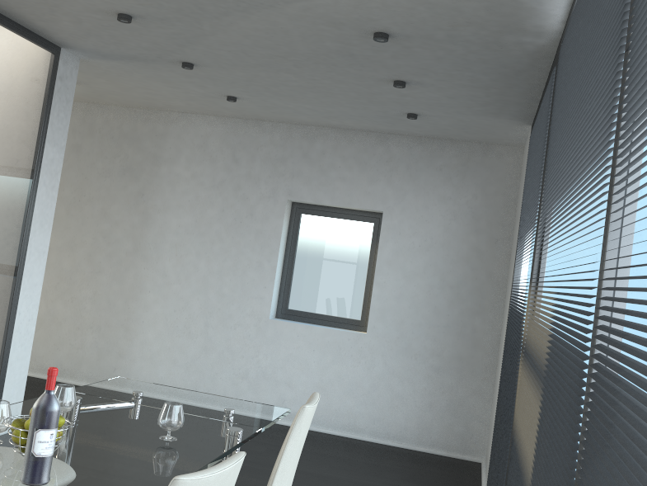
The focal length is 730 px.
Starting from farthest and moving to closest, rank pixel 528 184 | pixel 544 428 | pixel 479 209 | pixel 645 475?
1. pixel 479 209
2. pixel 528 184
3. pixel 544 428
4. pixel 645 475

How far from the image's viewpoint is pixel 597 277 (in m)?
1.69

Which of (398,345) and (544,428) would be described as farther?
(398,345)

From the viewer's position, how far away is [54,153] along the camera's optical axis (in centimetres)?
519

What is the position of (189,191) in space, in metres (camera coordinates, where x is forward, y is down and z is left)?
(6.91, -0.49, 1.26)

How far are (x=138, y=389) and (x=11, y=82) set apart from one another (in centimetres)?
229

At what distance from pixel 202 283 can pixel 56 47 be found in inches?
102

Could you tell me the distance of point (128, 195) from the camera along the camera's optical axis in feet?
23.1

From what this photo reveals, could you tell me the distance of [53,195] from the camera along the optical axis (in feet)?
17.2

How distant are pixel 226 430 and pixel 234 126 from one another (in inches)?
168

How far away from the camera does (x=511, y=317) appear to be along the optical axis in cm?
476

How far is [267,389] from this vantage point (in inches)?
262

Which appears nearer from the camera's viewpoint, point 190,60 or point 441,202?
point 190,60

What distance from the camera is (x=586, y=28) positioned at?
7.55ft

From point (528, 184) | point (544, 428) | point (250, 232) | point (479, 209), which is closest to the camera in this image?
point (544, 428)

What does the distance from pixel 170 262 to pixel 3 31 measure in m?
2.89

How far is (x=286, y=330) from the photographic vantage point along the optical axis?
21.8ft

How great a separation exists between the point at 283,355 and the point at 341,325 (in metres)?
0.60

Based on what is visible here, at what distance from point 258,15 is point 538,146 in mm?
1713

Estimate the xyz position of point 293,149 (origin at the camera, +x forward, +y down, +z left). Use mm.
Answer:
(6720, -860, 281)

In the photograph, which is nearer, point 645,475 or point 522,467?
point 645,475

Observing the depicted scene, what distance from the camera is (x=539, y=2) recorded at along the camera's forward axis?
3.08 metres

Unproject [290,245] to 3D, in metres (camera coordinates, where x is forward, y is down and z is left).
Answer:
(6.88, 0.02, 0.31)
